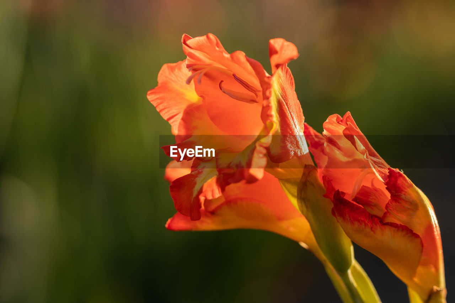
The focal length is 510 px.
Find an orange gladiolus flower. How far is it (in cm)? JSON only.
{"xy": [234, 134], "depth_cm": 21.0}
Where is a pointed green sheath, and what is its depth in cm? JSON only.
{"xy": [323, 220], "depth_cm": 20.0}
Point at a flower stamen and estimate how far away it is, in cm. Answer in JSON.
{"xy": [237, 95], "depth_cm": 19.1}
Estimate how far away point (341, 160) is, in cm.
19.3
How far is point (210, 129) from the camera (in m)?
0.208
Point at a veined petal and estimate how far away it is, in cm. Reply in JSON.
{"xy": [249, 211], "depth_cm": 22.1}
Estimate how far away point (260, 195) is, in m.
0.223
